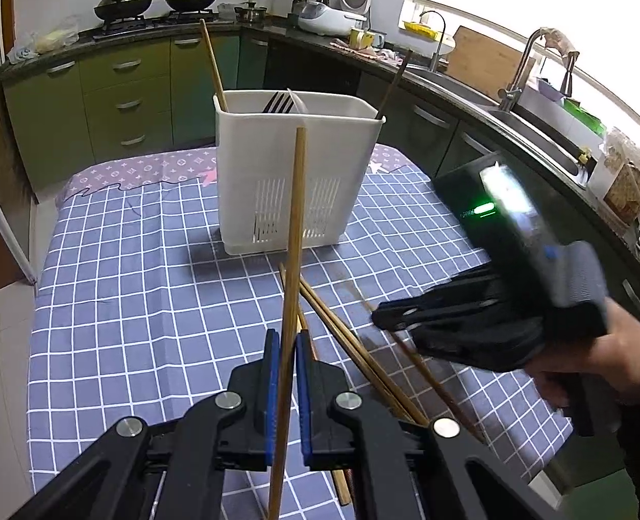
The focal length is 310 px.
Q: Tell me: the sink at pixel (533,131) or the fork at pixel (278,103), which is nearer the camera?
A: The fork, I think.
